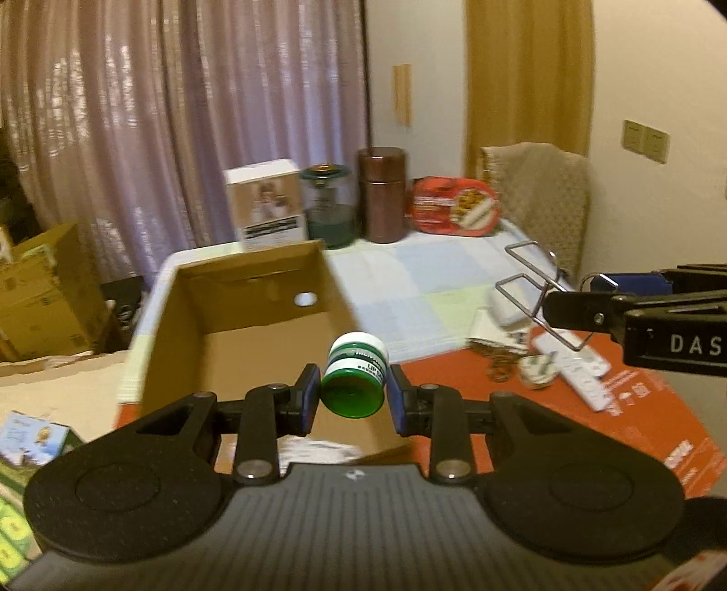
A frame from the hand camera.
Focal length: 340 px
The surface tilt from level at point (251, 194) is 89 deg.
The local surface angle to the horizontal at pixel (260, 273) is 88 deg.
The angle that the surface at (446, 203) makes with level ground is 74 deg.
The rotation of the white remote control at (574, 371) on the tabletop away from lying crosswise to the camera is 68 deg.
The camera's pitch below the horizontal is 36 deg.
